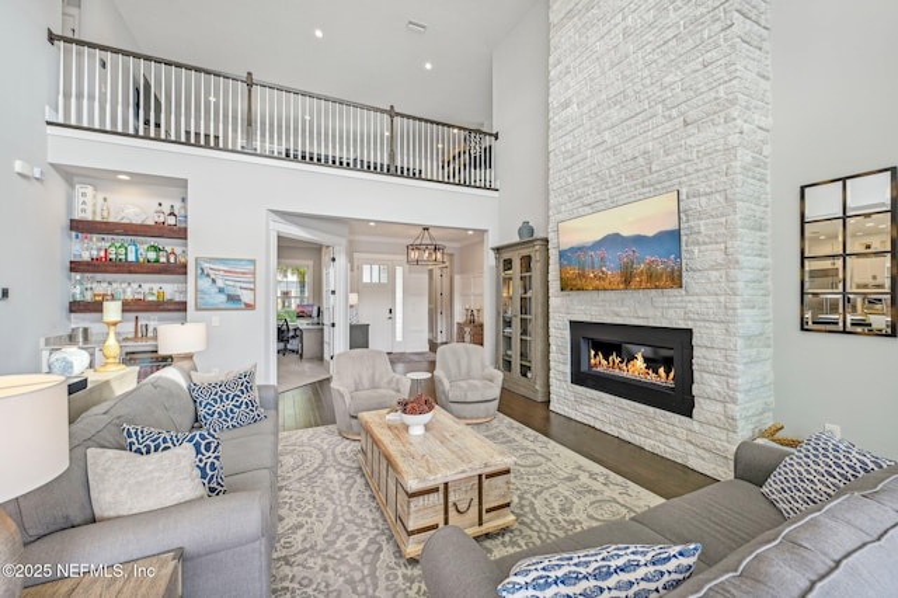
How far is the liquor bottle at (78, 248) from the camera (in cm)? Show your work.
Endpoints: (77, 233), (76, 260)
Real span ≈ 32.4 cm
Span in the image = √((77 − 76)² + (260 − 233)²) = 27 px
Focal length ≈ 370 px
Depth = focal length × real span / span in the image = 370 × 32.4 / 27 = 444.0 cm
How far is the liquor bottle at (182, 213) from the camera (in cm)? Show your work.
Endpoints: (182, 196), (182, 226)
Real span ≈ 39.5 cm
Span in the image = 226 − 196 = 30 px
Depth = focal length × real span / span in the image = 370 × 39.5 / 30 = 487.2 cm
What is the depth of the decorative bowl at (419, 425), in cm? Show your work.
Endpoints: (400, 414), (433, 414)
Real span ≈ 22.7 cm
Span in the image = 433 − 400 = 33 px
Depth = focal length × real span / span in the image = 370 × 22.7 / 33 = 254.5 cm
